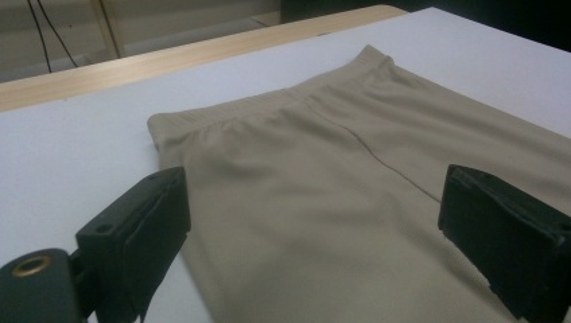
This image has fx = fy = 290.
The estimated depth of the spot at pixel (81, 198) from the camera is 6.8 in.
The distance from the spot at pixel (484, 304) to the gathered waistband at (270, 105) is 7.7 in.
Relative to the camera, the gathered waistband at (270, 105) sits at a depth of 9.9 in.
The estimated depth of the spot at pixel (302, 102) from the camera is 10.3 in.
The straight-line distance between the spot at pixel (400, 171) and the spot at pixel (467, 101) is 6.0 in.
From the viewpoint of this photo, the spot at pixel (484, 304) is 5.8 in away.
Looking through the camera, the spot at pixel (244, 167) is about 7.8 in away.
